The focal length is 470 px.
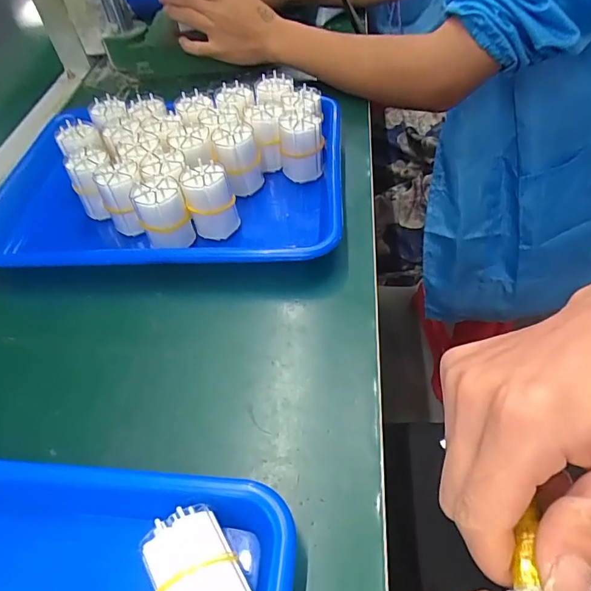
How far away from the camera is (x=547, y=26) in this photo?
1.428 feet

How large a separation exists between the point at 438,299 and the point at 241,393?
1.800ft

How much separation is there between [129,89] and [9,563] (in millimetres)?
582

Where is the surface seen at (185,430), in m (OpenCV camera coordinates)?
(-0.073, 0.089, 0.311)

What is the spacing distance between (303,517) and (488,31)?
46.4cm

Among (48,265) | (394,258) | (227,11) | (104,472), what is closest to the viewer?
(104,472)

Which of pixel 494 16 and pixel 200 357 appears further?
pixel 494 16

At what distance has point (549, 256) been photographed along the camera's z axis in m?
0.692

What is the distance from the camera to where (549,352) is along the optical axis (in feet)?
0.604

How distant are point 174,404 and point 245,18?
49.8 centimetres

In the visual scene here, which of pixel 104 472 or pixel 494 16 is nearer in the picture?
pixel 104 472

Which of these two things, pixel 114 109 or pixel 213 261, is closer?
pixel 213 261

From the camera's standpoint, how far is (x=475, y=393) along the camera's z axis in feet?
0.610

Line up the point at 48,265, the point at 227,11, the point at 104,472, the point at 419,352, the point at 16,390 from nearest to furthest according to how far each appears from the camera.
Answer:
the point at 104,472 → the point at 16,390 → the point at 48,265 → the point at 227,11 → the point at 419,352

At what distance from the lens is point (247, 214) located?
1.531 feet

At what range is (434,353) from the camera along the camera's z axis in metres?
1.125

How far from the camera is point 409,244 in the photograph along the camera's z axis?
73.9 cm

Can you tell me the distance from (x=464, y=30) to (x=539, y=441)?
44.9cm

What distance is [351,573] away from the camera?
247 mm

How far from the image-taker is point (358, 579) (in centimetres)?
24.5

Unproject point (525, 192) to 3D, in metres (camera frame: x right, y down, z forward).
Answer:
(0.295, -0.132, 0.606)

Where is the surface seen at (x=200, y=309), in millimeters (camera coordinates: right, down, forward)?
(-76, 12, 382)

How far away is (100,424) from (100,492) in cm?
6.8
